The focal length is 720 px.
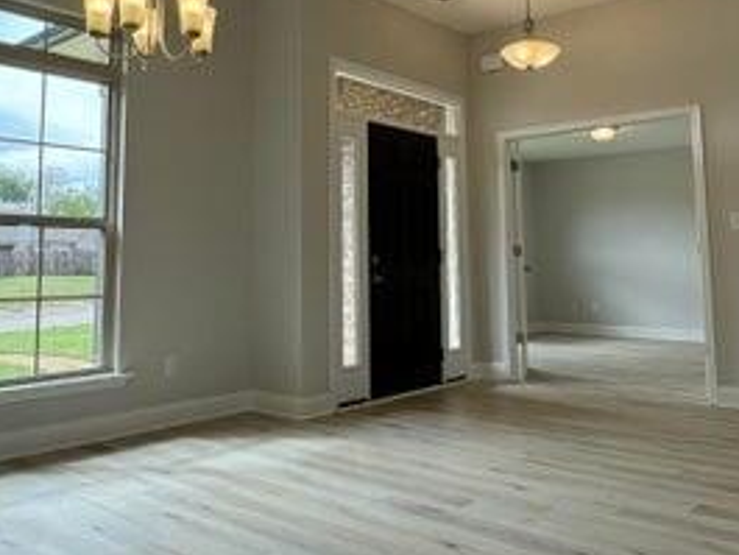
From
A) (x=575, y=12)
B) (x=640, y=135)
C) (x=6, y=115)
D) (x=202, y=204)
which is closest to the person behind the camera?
(x=6, y=115)

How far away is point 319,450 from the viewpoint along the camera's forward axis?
399 centimetres

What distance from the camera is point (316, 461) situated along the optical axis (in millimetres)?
3771

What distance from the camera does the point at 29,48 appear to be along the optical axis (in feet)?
12.7

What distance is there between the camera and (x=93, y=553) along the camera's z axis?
262 centimetres

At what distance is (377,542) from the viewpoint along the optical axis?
2.73 metres

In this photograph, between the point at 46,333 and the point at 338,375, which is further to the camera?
the point at 338,375

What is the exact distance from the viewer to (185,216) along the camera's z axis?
4593mm

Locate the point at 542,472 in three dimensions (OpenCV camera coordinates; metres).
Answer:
(0.81, 0.89, 3.58)

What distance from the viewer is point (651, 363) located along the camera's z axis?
7.15m

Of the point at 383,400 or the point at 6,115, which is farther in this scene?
the point at 383,400

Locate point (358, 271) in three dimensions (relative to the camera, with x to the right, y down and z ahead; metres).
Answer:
(-0.09, -0.08, 5.21)

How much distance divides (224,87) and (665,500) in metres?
3.56

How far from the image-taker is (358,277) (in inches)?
205

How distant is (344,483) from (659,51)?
3.95m

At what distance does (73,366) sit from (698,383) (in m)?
4.69

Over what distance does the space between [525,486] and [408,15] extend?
381 cm

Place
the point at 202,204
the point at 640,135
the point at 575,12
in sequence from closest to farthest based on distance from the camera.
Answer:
the point at 202,204
the point at 575,12
the point at 640,135

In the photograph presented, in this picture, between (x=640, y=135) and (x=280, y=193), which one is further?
(x=640, y=135)

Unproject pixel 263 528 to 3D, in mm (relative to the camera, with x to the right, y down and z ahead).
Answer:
(-413, 927, 2862)

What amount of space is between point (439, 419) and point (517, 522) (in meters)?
1.82

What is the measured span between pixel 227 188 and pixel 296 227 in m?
0.57

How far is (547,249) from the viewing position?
10.7m
